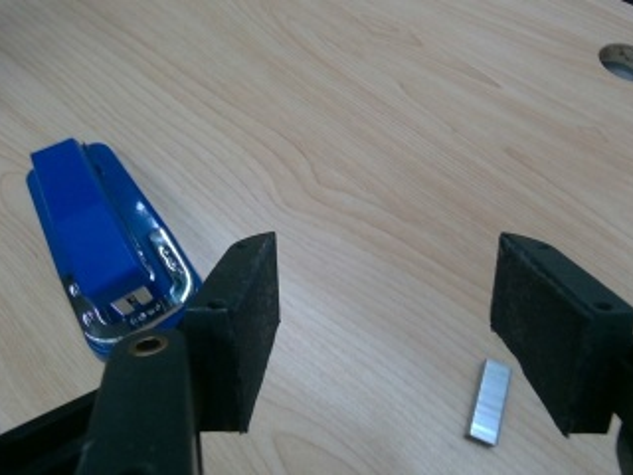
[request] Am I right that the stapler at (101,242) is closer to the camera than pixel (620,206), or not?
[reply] yes
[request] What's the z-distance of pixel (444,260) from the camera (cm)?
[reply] approximately 23.3 centimeters
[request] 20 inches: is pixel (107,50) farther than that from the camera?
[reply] no
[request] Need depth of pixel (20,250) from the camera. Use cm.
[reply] approximately 24.3 centimeters
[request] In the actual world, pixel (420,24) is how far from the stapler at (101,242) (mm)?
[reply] approximately 300 millimeters
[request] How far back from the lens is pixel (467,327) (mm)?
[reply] approximately 212 millimeters
